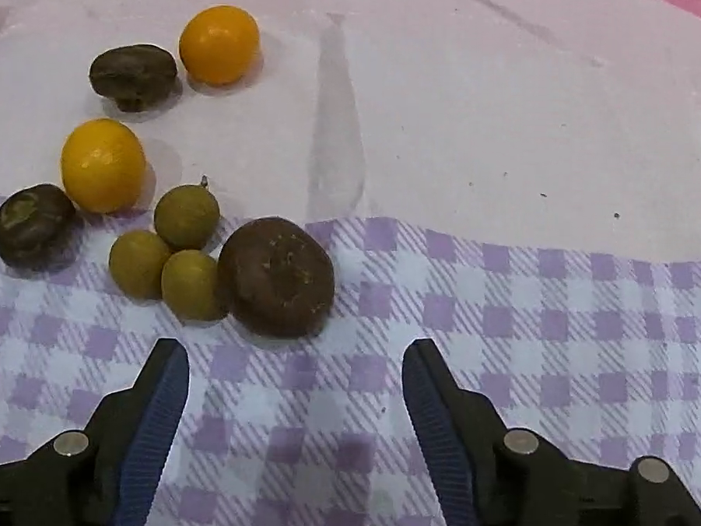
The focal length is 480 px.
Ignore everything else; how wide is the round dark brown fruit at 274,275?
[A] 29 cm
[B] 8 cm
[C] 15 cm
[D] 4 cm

[D] 4 cm

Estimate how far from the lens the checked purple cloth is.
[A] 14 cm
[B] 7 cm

[A] 14 cm

